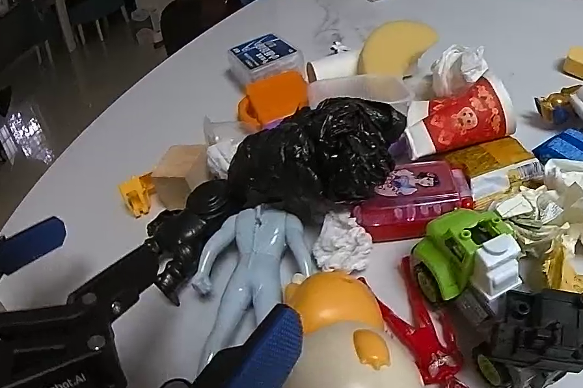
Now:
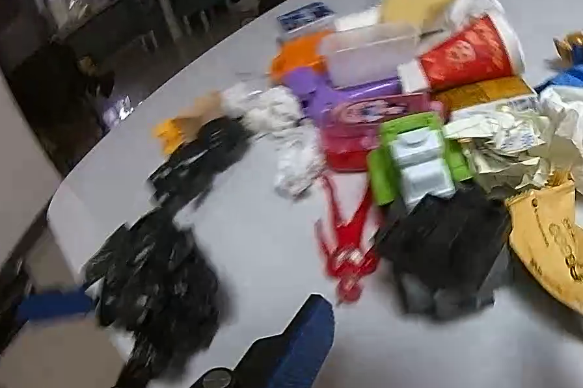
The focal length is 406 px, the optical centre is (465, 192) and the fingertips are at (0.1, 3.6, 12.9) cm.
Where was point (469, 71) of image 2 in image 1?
[471, 136]
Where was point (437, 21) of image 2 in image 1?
[411, 69]
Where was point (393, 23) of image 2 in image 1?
[376, 74]
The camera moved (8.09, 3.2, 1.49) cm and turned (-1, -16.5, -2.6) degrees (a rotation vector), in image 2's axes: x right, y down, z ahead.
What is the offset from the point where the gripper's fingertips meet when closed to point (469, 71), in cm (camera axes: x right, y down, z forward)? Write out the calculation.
Same point in image 1: (471, 136)
Lens distortion: small
Corrected for the turn = (471, 136) rotated by (1, 16.5, 2.6) degrees = (595, 129)
Parallax in x = 595 - 469 = 126 px
Pixels from centre = 595 - 465 = 130 px
Depth = (focal length × move right - pixels from centre × move ahead) / parallax = (406 × 8.09 - 130 × 1.49) / 126 = (3284.54 - 193.7) / 126 = 3090.84 / 126 = 24.5 cm
Right of the camera ≈ 0.3 cm
Down from the camera ≈ -7.5 cm
From the fingertips = (right, down, depth) - fingertips = (0.3, -7.5, 24.5) - (0.1, 3.6, 12.9) = (0.2, -11.1, 11.6) cm
Would the fingertips close on that exact spot? no
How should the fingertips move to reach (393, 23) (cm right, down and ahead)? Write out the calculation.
Same point in image 1: (376, 74)
Lens distortion: noticeable, but triangulation still works here
Corrected for the turn = (376, 74) rotated by (1, 16.5, 2.6) degrees = (500, 67)
Parallax in x = 500 - 393 = 107 px
Pixels from centre = 500 - 465 = 35 px
Depth = (focal length × move right - pixels from centre × move ahead) / parallax = (406 × 8.09 - 35 × 1.49) / 107 = (3284.54 - 52.15) / 107 = 3232.39 / 107 = 30.2 cm
Right of the camera ≈ -5.8 cm
Down from the camera ≈ -13.7 cm
From the fingertips = (right, down, depth) - fingertips = (-5.8, -13.7, 30.2) - (0.1, 3.6, 12.9) = (-5.9, -17.3, 17.3) cm
Would the fingertips close on that exact spot? no
